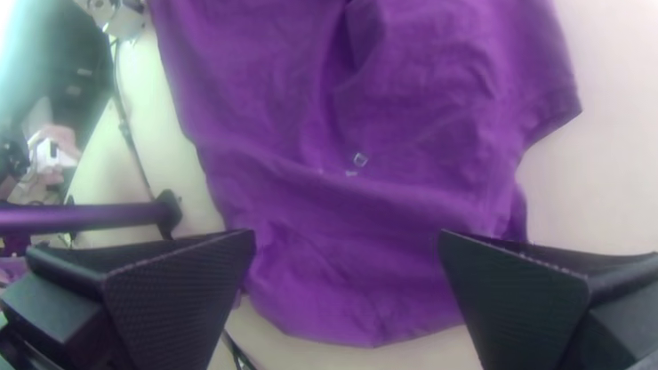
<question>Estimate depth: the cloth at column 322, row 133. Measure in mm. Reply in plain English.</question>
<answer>The distance between the camera and the cloth at column 322, row 133 comes out to 251 mm.</answer>
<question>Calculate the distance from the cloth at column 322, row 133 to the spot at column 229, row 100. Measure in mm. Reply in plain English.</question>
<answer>From the cloth at column 322, row 133 to the spot at column 229, row 100 it is 101 mm.</answer>
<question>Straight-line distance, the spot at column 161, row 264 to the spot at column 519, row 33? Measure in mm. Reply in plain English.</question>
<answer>The Euclidean distance from the spot at column 161, row 264 to the spot at column 519, row 33 measures 279 mm.</answer>
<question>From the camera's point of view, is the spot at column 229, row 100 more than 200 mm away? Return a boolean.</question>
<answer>True</answer>
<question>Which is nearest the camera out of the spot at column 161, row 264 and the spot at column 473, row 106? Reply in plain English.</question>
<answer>Weighing the spot at column 161, row 264 against the spot at column 473, row 106 for camera distance, the nearer is the spot at column 161, row 264.</answer>
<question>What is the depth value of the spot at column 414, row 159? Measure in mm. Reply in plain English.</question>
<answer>Relative to the camera, the spot at column 414, row 159 sits at a depth of 223 mm.</answer>
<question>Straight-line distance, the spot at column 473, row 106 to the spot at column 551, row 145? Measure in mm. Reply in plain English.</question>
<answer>distance from the spot at column 473, row 106 to the spot at column 551, row 145 is roughly 85 mm</answer>
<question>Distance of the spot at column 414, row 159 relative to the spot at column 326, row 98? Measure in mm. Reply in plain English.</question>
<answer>The distance from the spot at column 326, row 98 to the spot at column 414, row 159 is 90 mm.</answer>
